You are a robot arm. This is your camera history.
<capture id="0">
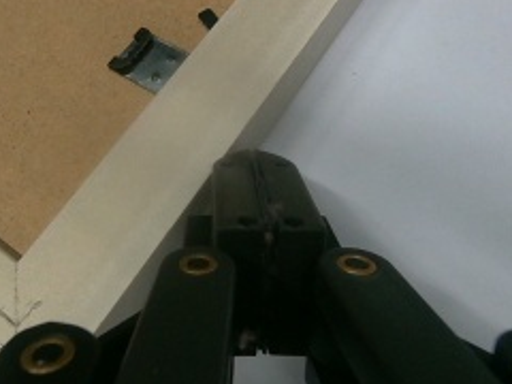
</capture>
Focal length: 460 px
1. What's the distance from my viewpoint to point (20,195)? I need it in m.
Approx. 0.112m.
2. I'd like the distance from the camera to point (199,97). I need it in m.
Approx. 0.108m.
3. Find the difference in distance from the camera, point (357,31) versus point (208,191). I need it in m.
Approx. 0.034m.
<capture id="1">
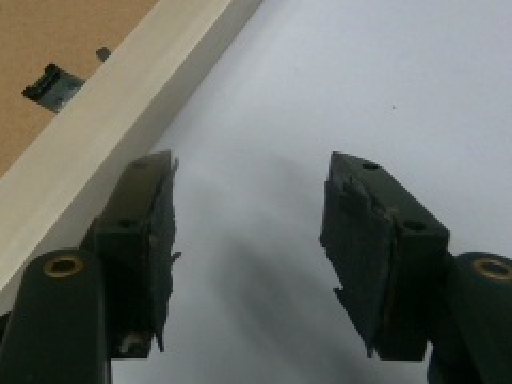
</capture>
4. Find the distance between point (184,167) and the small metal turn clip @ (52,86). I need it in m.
Approx. 0.048m.
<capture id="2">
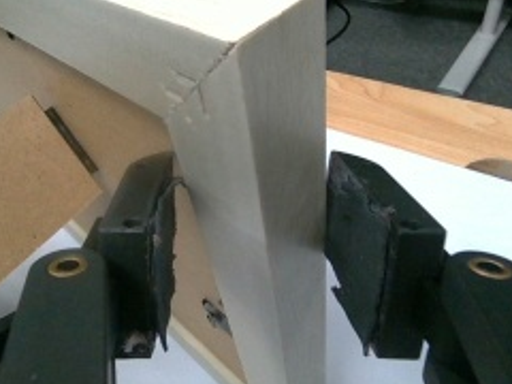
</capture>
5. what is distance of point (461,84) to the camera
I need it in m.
Approx. 1.320m.
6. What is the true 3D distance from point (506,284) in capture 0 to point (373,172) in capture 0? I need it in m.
Approx. 0.038m.
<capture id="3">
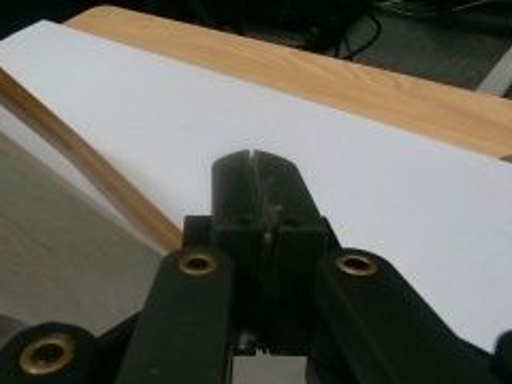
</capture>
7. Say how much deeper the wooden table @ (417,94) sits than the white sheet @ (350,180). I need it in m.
Approx. 0.092m.
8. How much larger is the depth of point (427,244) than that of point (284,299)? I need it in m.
Approx. 0.185m.
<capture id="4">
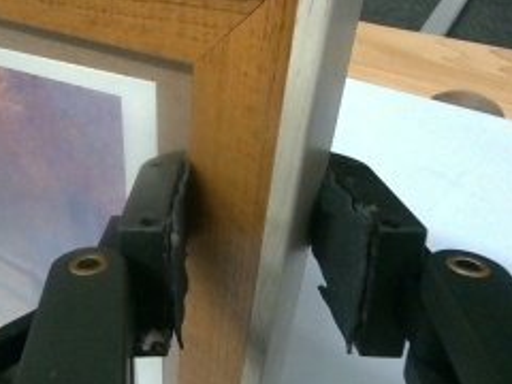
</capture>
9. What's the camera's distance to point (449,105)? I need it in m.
Approx. 0.310m.
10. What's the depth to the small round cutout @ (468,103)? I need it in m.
Approx. 0.337m.
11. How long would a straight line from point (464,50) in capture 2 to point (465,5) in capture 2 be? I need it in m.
Approx. 0.327m.
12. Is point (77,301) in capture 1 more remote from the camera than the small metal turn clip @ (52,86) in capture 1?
No.
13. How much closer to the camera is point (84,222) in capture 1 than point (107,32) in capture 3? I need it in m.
0.434m.
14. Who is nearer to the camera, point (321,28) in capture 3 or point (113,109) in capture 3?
Point (113,109) in capture 3.
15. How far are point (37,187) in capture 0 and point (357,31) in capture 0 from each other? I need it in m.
Approx. 0.096m.
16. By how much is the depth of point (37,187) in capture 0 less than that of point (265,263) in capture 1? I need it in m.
0.021m.
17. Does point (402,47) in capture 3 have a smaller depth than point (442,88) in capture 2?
No.
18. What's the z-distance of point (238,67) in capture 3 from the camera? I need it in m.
Approx. 0.457m.
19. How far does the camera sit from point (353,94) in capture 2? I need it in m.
Approx. 0.409m.
